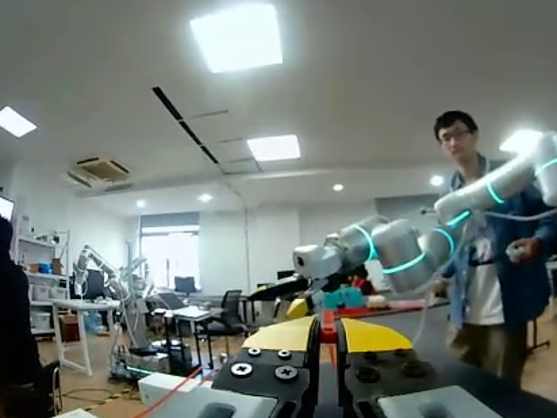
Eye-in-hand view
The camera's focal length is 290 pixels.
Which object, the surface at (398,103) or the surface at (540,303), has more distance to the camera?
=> Of the surface at (398,103) and the surface at (540,303), the one with the larger depth is the surface at (398,103).
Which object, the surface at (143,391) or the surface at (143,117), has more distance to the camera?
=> Of the surface at (143,391) and the surface at (143,117), the one with the larger depth is the surface at (143,117).
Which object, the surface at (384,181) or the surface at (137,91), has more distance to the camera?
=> Of the surface at (384,181) and the surface at (137,91), the one with the larger depth is the surface at (384,181).
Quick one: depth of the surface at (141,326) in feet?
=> Judging by eye, the surface at (141,326) is 8.3 feet from the camera.
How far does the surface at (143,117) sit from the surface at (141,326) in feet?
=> The direct distance between the surface at (141,326) and the surface at (143,117) works out to 7.0 feet.
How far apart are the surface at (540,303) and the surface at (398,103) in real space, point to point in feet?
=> The surface at (540,303) and the surface at (398,103) sit about 7.8 feet from each other.
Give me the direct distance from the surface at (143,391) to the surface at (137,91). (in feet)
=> As the crow flies, the surface at (143,391) to the surface at (137,91) is 8.4 feet.
